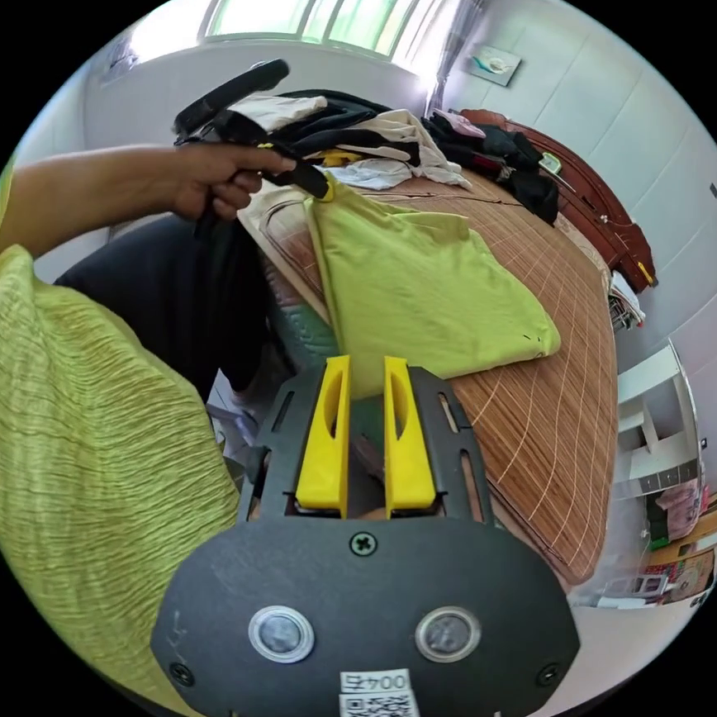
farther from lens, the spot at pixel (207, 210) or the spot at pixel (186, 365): The spot at pixel (186, 365).
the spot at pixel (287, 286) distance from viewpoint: 257 millimeters.
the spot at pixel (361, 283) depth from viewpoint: 245 millimeters.
